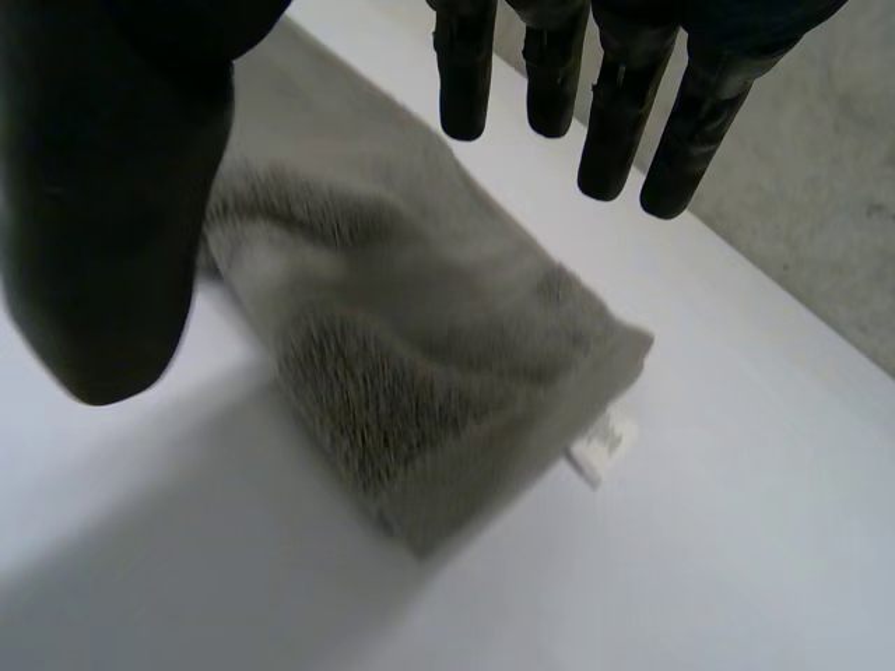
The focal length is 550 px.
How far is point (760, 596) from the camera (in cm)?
30.9
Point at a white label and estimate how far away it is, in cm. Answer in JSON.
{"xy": [610, 436], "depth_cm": 32.4}
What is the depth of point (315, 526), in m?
0.228
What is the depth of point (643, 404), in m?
0.350
